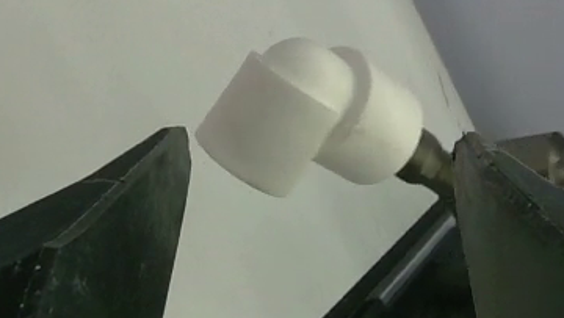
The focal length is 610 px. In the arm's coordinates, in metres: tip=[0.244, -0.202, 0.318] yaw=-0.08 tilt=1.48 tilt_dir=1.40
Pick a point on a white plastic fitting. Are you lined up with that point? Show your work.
White plastic fitting: at (303, 101)
Going straight down, the gripper lands at: (256, 176)
Gap right in the picture ≈ 0.002 m
Gap up in the picture ≈ 0.017 m
Picture right, in the arm's axes = (cos(yaw), sin(yaw)) = (cos(-0.08), sin(-0.08)) = (0.997, -0.080)
Picture up, in the arm's axes = (-sin(yaw), cos(yaw)) = (0.080, 0.997)
Move = gap right × picture right + gap up × picture up = 0.002 × (0.997, -0.080) + 0.017 × (0.080, 0.997) = (0.003, 0.017) m
Target = tip + move = (0.244, -0.202) + (0.003, 0.017) = (0.247, -0.185) m
Length of the move = √(0.003² + 0.017²) = 0.017 m
Lined up (within 0.02 m)? 0.017 < 0.02, so yes
